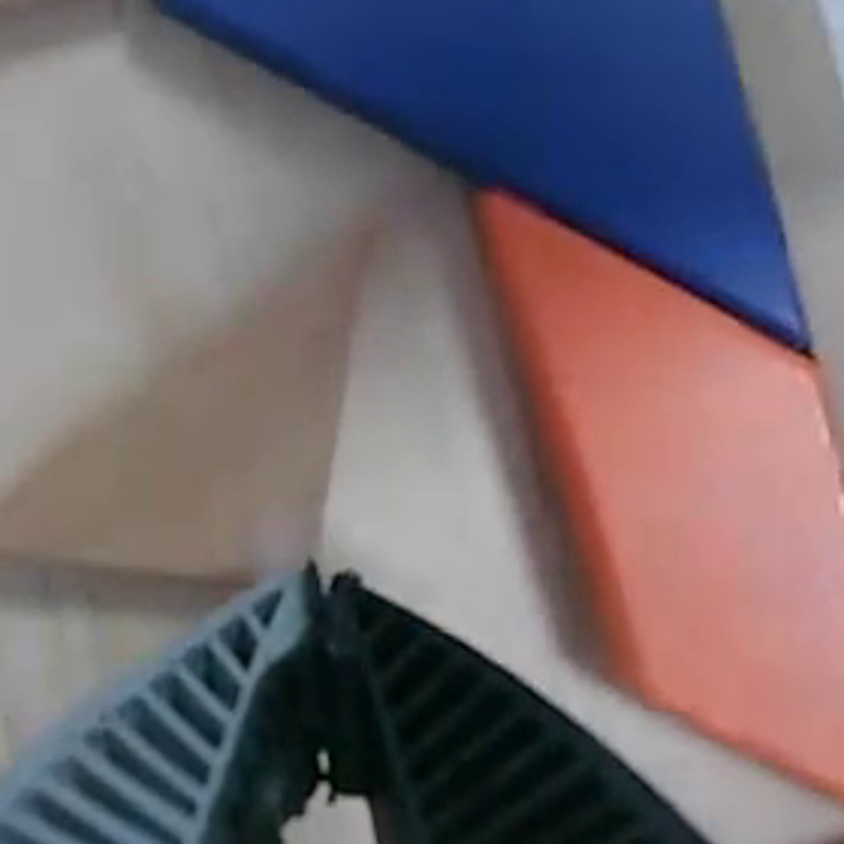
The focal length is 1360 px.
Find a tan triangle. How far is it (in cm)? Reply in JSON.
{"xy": [197, 477], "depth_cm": 12.5}
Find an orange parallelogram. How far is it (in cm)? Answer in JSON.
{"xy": [685, 426], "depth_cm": 12.2}
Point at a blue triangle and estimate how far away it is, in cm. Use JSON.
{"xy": [516, 19], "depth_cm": 12.0}
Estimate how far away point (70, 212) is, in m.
0.12
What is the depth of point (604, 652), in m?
0.13
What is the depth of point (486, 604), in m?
0.13
